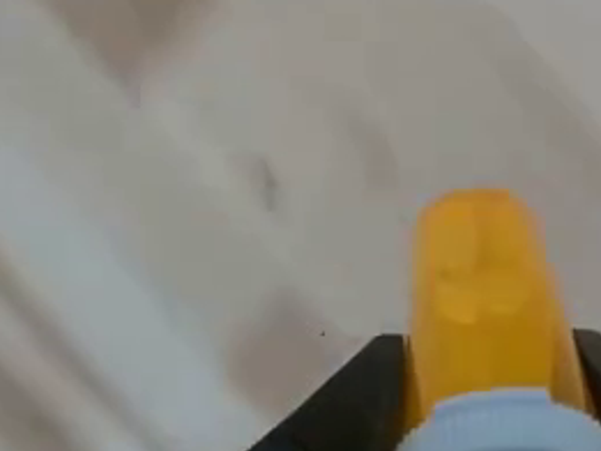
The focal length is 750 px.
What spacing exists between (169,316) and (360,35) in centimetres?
11.1

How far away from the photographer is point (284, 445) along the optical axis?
73 mm

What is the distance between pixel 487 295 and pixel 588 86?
0.128 m

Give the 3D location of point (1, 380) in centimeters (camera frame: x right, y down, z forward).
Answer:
(-10.6, 5.6, 28.7)

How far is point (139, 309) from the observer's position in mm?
259

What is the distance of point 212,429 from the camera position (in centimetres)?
26.2

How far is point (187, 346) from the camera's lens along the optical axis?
25.7cm

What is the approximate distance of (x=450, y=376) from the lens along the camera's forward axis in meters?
0.081

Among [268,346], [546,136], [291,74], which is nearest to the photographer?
[546,136]

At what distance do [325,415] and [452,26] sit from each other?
14.9 centimetres

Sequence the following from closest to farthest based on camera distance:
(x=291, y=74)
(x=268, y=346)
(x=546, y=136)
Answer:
(x=546, y=136) → (x=291, y=74) → (x=268, y=346)

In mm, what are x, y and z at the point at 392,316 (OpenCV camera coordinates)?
(29, 28, 230)

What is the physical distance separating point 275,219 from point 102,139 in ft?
0.199

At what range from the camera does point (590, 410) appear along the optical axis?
84mm

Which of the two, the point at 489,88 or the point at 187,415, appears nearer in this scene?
the point at 489,88

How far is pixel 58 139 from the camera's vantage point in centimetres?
25.3

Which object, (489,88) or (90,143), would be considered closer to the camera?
(489,88)

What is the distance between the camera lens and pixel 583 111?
197mm

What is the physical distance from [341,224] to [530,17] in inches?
3.14

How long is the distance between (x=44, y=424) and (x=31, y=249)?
66mm

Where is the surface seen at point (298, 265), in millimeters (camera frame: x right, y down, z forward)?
(0, 12, 236)

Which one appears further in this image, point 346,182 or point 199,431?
point 199,431

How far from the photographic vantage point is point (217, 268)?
246 mm
